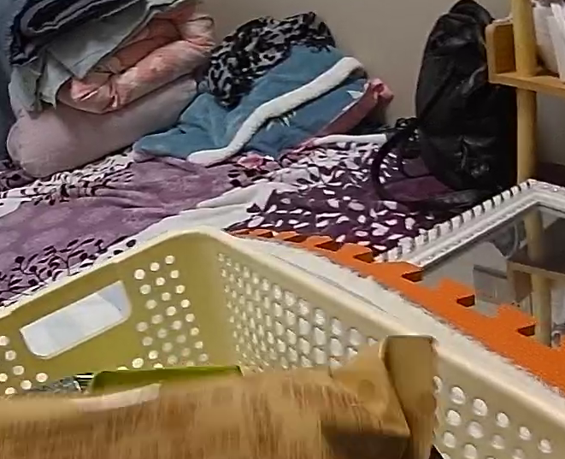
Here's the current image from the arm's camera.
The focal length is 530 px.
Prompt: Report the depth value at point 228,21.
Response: 1.601 m

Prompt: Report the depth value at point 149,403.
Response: 0.093 m

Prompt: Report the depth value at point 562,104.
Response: 0.837 m

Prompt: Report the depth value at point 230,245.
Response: 0.298 m

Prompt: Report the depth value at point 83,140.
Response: 1.334 m

